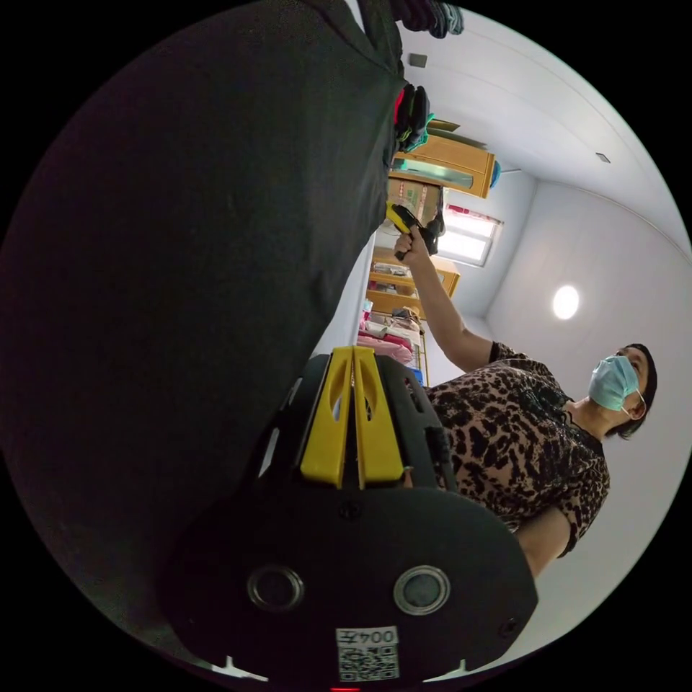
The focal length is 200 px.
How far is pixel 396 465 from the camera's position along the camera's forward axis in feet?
0.20
